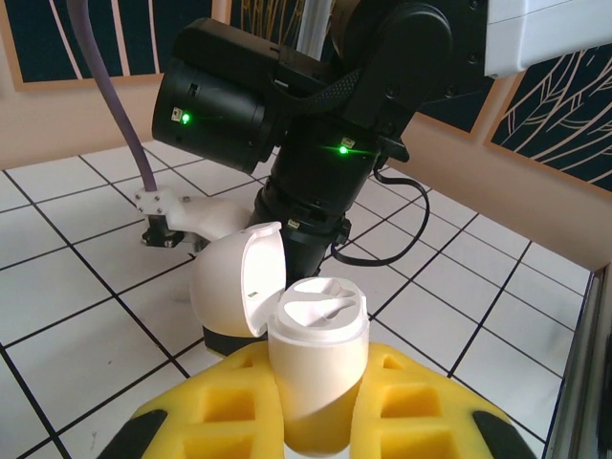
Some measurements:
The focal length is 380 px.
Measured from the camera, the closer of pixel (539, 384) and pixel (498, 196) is pixel (539, 384).
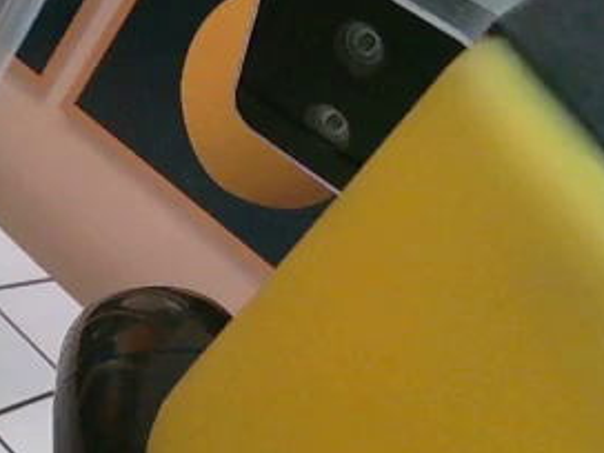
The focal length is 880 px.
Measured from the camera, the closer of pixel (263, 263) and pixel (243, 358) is pixel (243, 358).
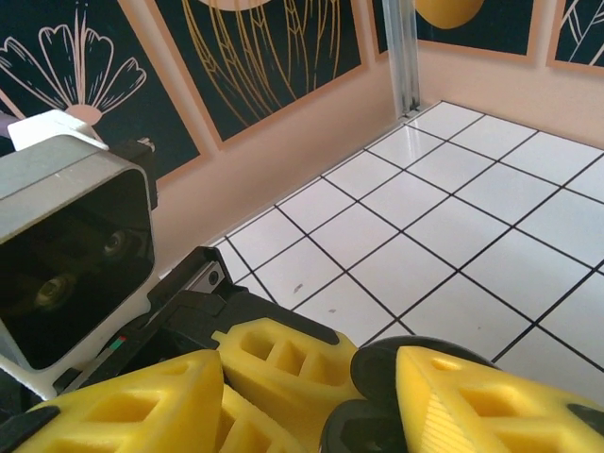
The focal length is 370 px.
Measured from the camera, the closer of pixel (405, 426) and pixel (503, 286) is pixel (405, 426).
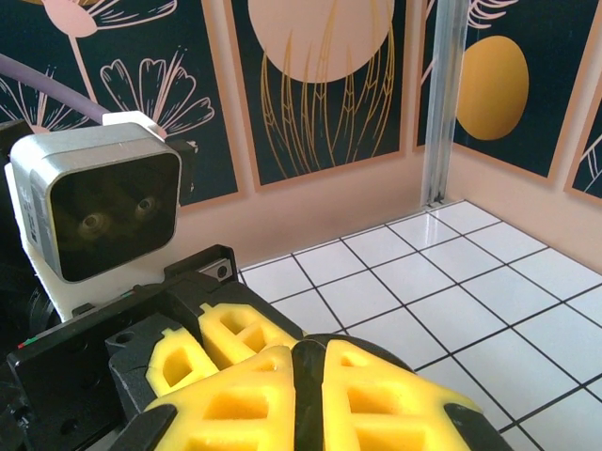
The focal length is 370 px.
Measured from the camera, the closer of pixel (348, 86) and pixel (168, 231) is pixel (168, 231).
